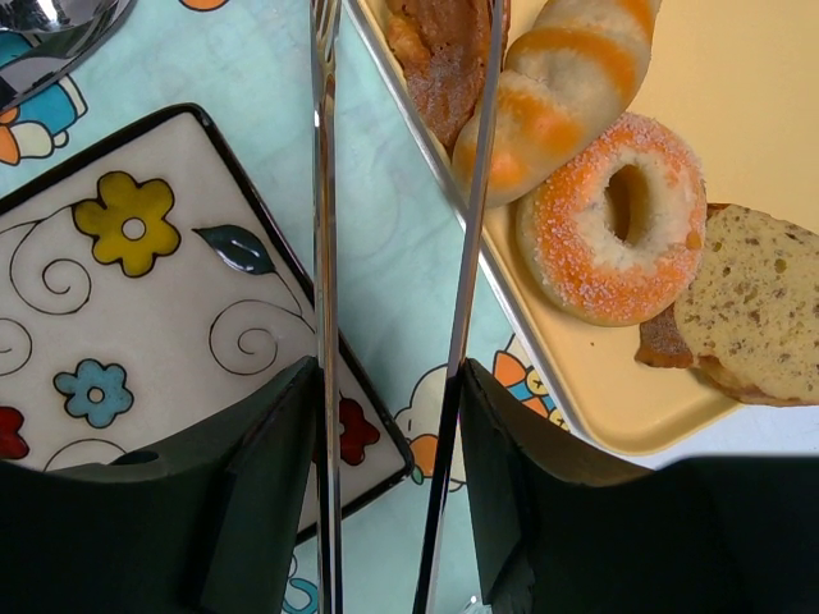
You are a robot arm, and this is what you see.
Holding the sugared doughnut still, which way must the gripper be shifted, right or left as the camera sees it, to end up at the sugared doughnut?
Right.
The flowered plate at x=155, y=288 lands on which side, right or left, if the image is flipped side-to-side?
Right.
